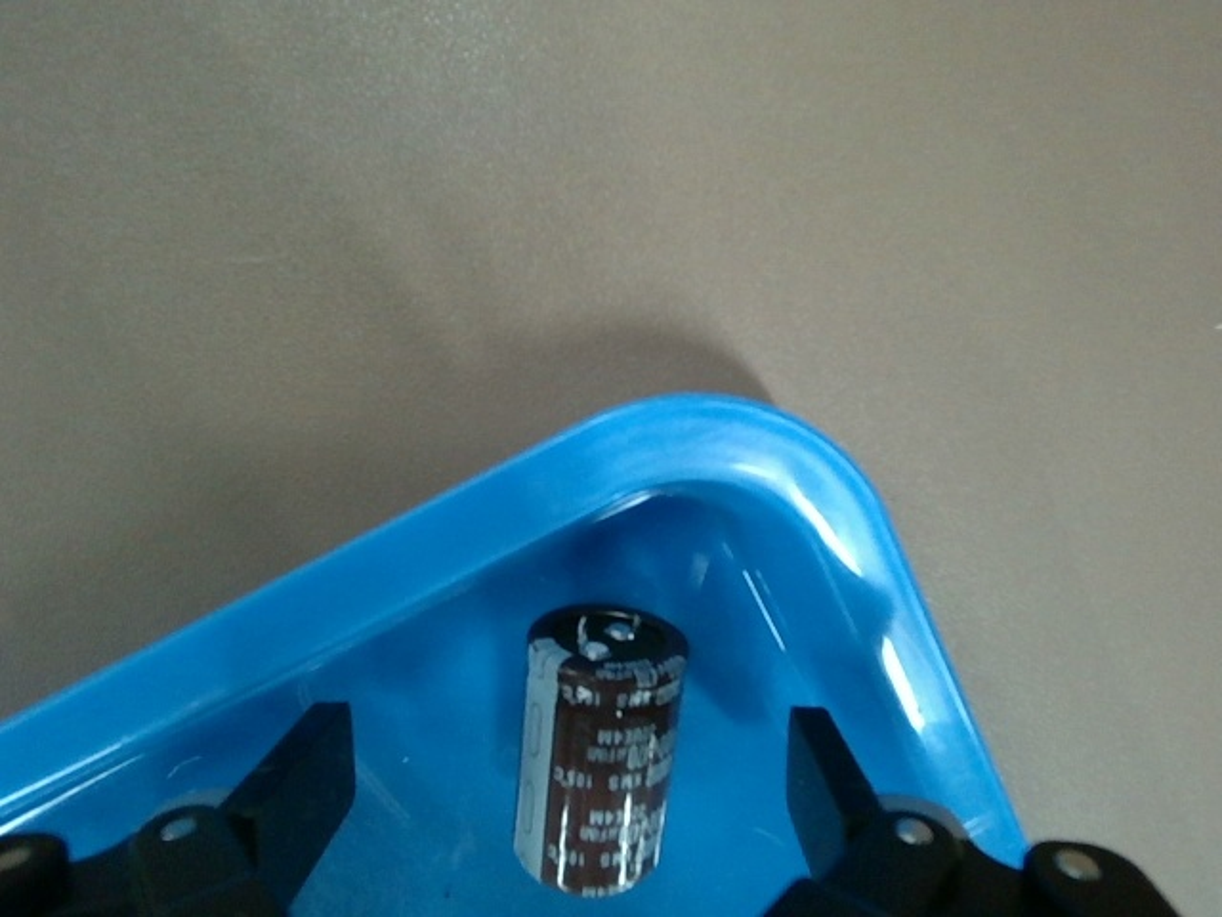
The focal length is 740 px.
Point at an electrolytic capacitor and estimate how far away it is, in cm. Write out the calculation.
Pixel: (606, 747)
Endpoints: (521, 744), (673, 760)
Span in pixels = √((673 - 521)² + (760 - 744)²) = 153 px
Physical span ≈ 2.8 cm
Depth = focal length · physical span / span in pixels = 740 · 2.8 / 153 = 13.5 cm
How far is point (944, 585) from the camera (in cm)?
15.9
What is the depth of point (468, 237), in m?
0.136
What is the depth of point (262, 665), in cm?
12.0
